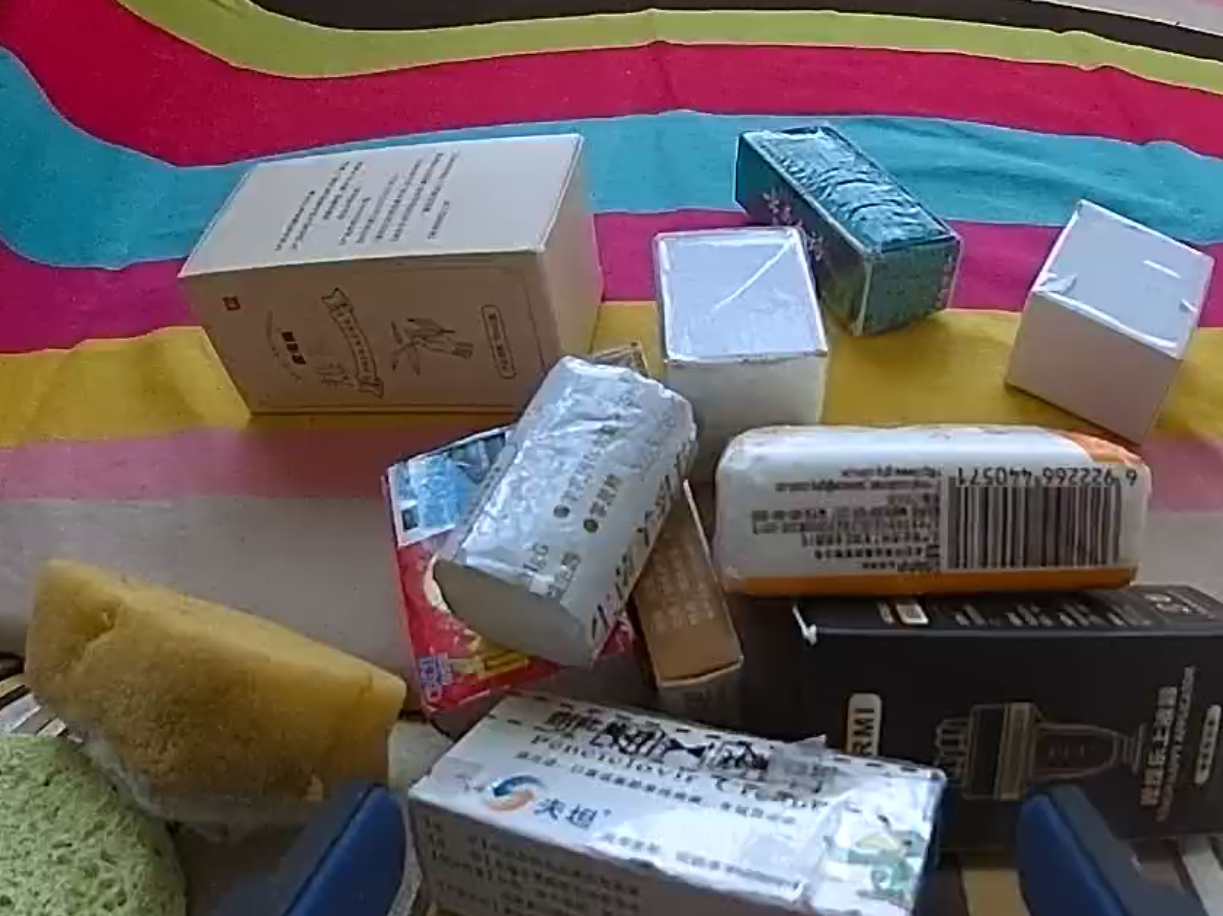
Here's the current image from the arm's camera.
**Question:** Of the cream box @ (396, 279) and the teal box @ (847, 221), which one is farther from the camera? Reply in plain English.
**Answer:** Between the teal box @ (847, 221) and the cream box @ (396, 279), the greater distance from the camera belongs to the teal box.

**Question:** For the white barcode pack @ (934, 512), is its width over 40 mm? Reply YES or NO.
**Answer:** NO

**Question:** checking depth order, the black box @ (1036, 701) or the white cube @ (1108, 323) nearer the camera? Reply in plain English.
**Answer:** For the black box @ (1036, 701) versus the white cube @ (1108, 323), closer to the camera is the black box.

**Question:** Of the white barcode pack @ (934, 512) and the striped cloth @ (847, 3), which lies nearer to the camera? Reply in plain English.
**Answer:** Between the white barcode pack @ (934, 512) and the striped cloth @ (847, 3), the lens is nearest to the white barcode pack.

